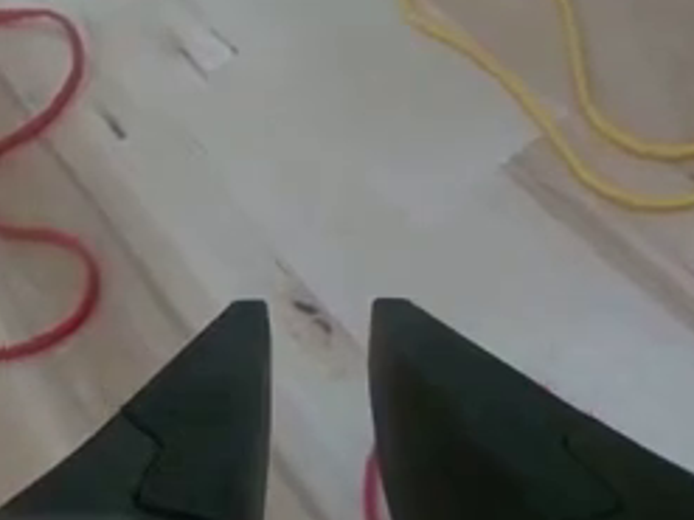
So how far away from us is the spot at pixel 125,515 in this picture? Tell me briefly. 5.9 centimetres.
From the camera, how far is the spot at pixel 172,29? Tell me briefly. 23.9 centimetres, roughly.
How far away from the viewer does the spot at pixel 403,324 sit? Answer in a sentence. The depth is 10.1 centimetres.
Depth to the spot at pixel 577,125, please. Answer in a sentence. It's roughly 20.7 centimetres from the lens.
